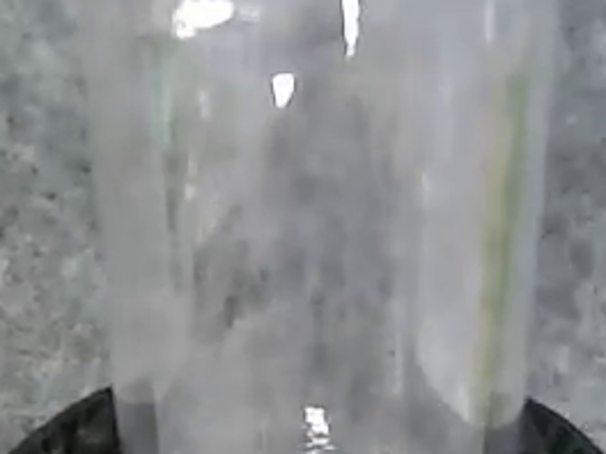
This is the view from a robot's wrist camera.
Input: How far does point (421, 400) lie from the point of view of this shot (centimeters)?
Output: 13.0
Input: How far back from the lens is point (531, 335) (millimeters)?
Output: 142
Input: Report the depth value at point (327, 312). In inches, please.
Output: 5.0
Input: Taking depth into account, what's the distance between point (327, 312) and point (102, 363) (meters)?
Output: 0.031
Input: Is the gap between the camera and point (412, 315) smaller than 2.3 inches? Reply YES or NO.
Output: NO
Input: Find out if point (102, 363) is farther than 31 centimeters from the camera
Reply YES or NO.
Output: NO
